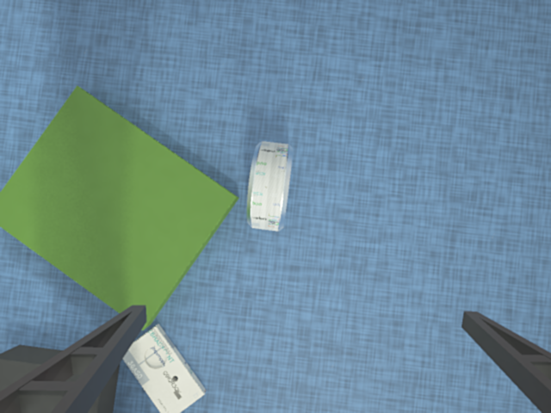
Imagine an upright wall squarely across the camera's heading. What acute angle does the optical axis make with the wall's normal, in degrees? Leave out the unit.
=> 87
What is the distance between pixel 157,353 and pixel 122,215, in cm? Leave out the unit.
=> 15.3
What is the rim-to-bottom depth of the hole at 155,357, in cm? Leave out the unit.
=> 0.4
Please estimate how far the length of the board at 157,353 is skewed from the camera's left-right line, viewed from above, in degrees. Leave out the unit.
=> 53
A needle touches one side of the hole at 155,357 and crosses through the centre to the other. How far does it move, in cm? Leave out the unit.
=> 2.5
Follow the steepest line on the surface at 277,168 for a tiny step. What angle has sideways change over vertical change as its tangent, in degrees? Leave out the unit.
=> 72
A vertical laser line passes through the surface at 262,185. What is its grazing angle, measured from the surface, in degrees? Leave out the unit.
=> 85
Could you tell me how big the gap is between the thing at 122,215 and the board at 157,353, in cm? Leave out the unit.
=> 0.5
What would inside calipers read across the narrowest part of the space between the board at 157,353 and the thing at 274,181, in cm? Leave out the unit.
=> 15.3
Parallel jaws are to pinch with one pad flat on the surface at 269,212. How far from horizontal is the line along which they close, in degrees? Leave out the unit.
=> 51
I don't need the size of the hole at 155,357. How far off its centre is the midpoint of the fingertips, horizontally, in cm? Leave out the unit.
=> 18.5
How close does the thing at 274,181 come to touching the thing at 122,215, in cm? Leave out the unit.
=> 1.7
